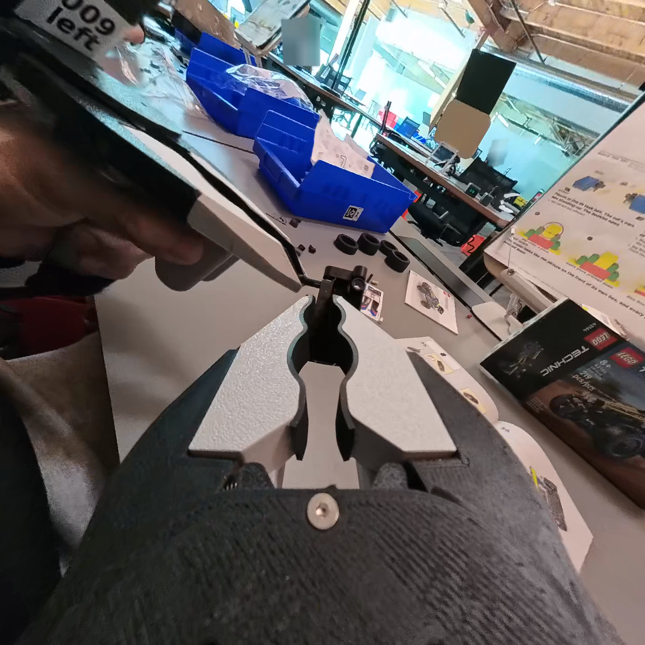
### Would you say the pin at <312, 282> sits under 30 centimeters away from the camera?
Yes

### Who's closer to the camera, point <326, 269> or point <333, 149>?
Point <326, 269>

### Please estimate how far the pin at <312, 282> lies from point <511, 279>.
44.3 centimeters

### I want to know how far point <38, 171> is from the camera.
11.5 centimeters

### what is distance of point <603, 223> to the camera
42.2 centimeters

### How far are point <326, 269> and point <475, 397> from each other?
27.3 centimeters

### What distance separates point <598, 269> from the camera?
41.2 centimeters

